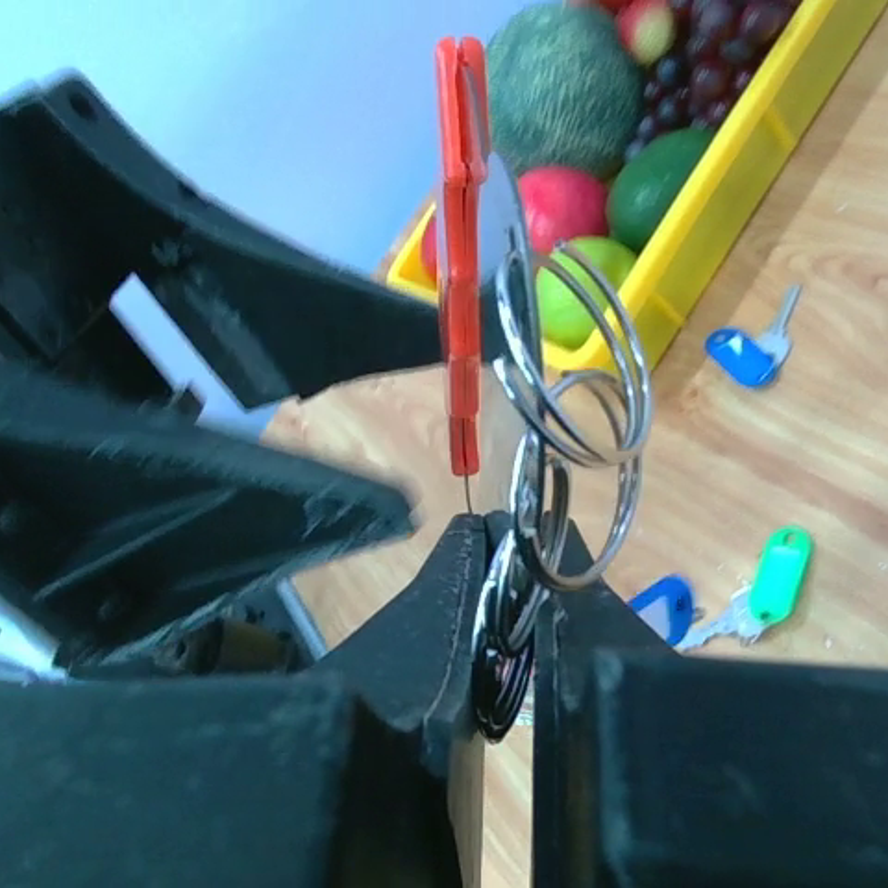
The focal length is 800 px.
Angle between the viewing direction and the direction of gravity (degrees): 53 deg
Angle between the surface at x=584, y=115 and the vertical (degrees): 10 deg
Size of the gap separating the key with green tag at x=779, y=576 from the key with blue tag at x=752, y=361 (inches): 3 inches
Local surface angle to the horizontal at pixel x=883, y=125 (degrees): 0 deg
